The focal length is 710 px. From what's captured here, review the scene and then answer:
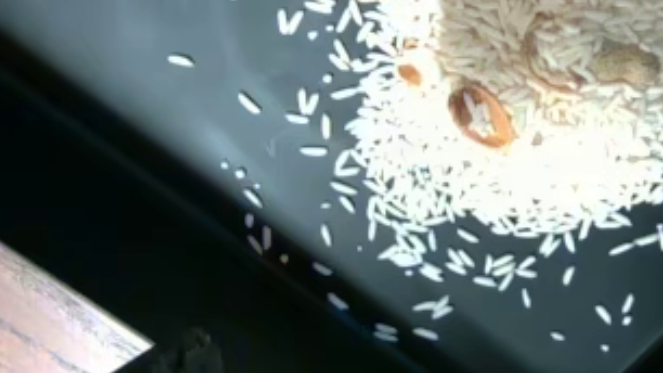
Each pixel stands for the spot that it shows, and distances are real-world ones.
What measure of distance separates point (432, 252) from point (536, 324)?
0.038 meters

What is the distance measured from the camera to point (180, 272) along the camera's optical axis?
0.629ft

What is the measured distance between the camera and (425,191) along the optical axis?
0.629ft

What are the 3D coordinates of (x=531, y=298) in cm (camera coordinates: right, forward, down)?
(5.8, 20.0, 3.2)

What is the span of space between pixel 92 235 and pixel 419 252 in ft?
0.272

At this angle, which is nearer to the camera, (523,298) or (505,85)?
(505,85)

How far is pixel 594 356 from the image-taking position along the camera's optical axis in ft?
0.671

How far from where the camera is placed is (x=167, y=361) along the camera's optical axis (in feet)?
0.319

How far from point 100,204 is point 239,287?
0.134 ft

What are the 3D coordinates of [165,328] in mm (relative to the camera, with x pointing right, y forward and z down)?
(-37, 177, 32)

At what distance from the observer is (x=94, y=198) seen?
0.193 meters

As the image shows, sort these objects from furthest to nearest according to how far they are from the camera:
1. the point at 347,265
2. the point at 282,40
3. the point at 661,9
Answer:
the point at 347,265 → the point at 282,40 → the point at 661,9

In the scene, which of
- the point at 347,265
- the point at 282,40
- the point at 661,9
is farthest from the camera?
the point at 347,265

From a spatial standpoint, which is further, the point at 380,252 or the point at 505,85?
the point at 380,252

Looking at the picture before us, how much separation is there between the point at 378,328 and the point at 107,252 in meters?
0.077

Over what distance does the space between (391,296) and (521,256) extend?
3.9 cm

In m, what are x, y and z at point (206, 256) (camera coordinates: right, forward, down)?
(-0.032, 0.201, 0.018)

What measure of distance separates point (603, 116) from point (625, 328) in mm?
71

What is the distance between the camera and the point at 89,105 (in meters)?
0.200

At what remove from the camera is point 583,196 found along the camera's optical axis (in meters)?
0.183

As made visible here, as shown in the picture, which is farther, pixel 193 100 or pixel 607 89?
pixel 193 100

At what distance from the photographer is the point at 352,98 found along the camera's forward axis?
0.185 meters

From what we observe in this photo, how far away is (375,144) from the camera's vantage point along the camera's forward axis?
189mm
